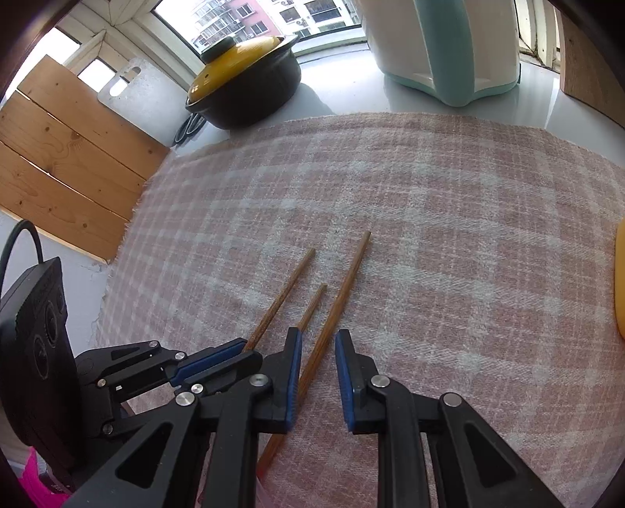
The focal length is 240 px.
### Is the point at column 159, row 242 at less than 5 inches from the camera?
No

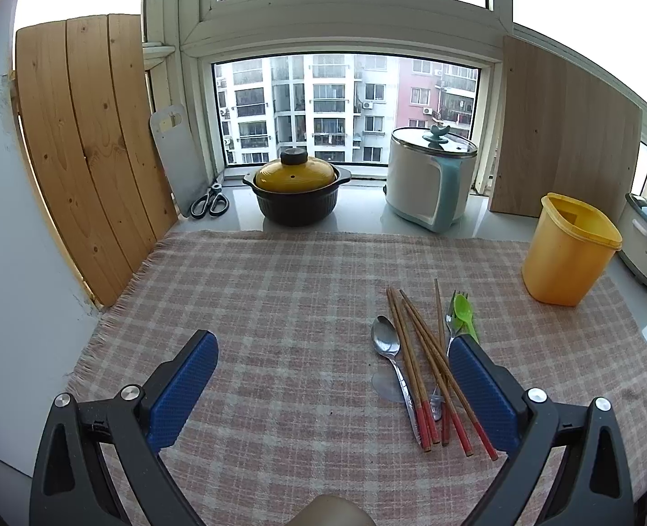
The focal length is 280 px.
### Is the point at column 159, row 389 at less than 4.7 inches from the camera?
Yes

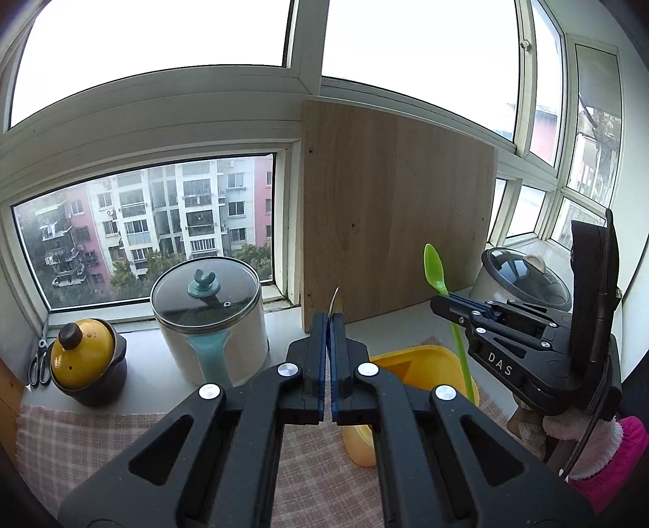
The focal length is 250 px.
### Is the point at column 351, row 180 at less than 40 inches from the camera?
Yes

